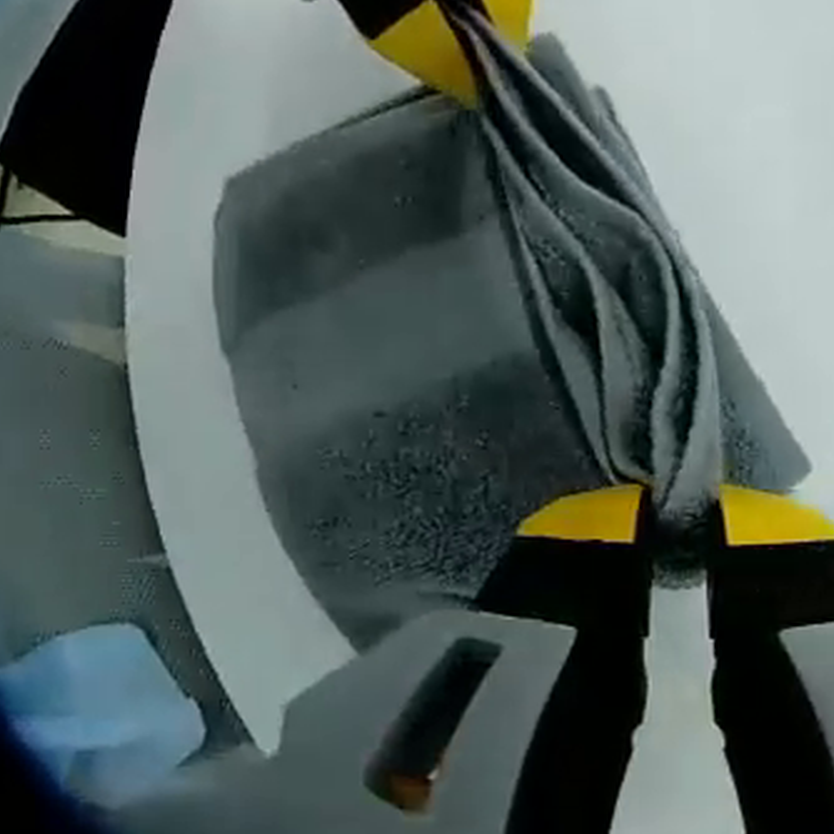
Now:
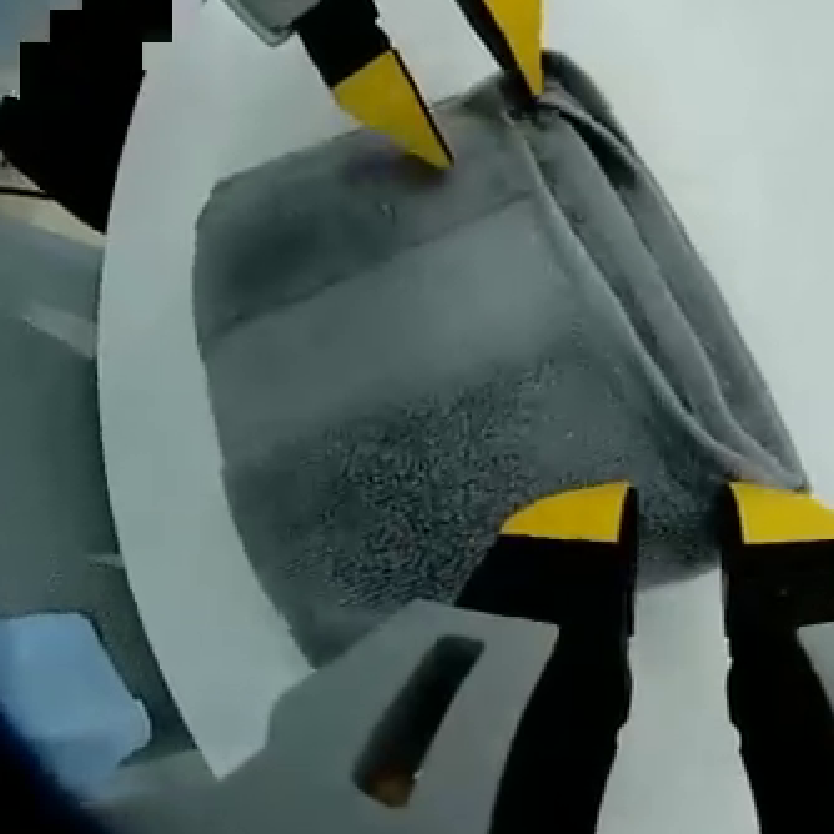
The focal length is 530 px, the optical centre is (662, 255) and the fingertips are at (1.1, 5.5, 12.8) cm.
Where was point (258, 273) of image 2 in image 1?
[275, 272]
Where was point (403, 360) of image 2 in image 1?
[420, 355]
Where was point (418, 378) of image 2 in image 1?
[436, 372]
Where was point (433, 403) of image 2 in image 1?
[451, 396]
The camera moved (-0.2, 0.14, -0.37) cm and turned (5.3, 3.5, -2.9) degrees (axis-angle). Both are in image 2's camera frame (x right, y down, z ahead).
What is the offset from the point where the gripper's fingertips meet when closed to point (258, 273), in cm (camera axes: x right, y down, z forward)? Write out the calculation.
Same point in image 1: (275, 272)
Lens distortion: too large to triangulate
Estimated depth ≈ 14.4 cm
Right of the camera ≈ -14.0 cm
Down from the camera ≈ 0.6 cm
Offset = (right, down, depth) - fingertips = (-14.0, 0.6, 14.4) - (1.1, 5.5, 12.8) = (-15.1, -4.9, 1.6) cm
Between the fingers? no
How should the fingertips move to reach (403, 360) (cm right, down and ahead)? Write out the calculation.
Same point in image 1: (420, 355)
Lens distortion: too large to triangulate
Estimated depth ≈ 14.0 cm
Right of the camera ≈ -7.6 cm
Down from the camera ≈ 3.1 cm
Offset = (right, down, depth) - fingertips = (-7.6, 3.1, 14.0) - (1.1, 5.5, 12.8) = (-8.7, -2.4, 1.2) cm
Between the fingers? no
